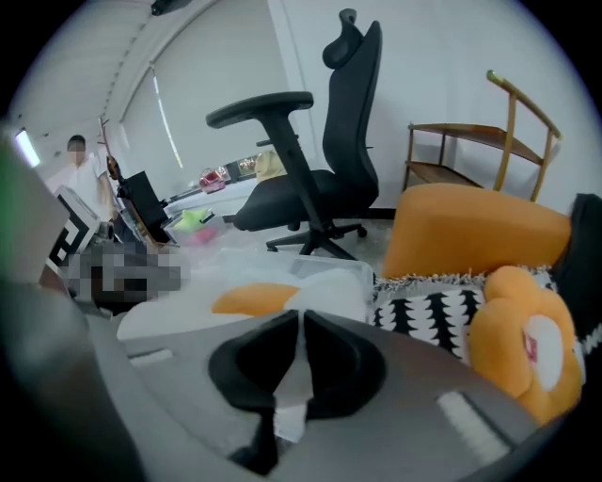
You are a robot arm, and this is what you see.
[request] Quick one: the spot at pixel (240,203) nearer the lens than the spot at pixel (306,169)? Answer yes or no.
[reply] no
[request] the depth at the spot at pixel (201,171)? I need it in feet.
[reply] 4.7 feet
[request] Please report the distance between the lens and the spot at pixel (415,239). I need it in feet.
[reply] 0.6 feet
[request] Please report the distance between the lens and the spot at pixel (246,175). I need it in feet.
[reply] 4.7 feet
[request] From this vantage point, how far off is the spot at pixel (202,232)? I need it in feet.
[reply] 4.1 feet
